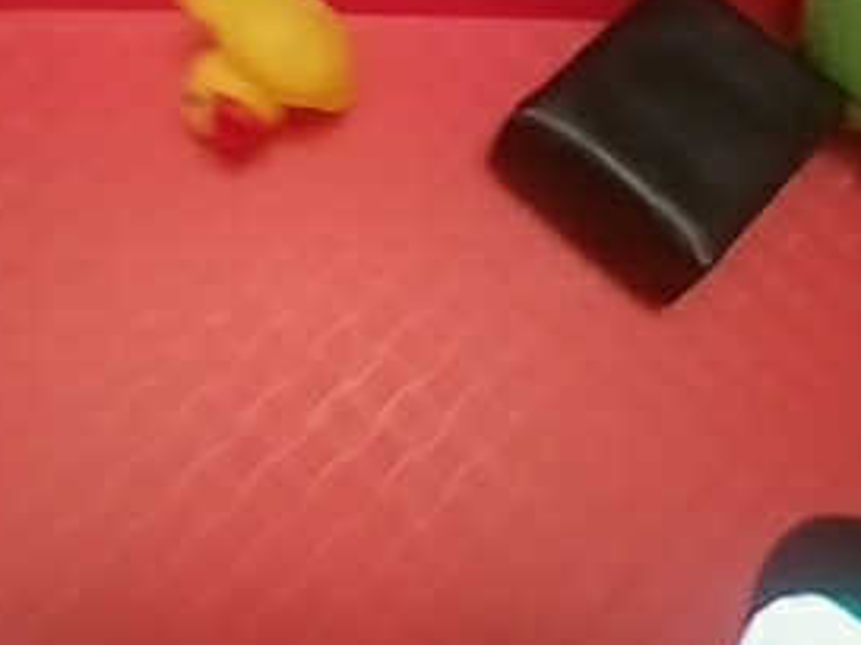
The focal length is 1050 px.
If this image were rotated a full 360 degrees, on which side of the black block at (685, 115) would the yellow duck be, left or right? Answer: left
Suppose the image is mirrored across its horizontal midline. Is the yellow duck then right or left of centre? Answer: left
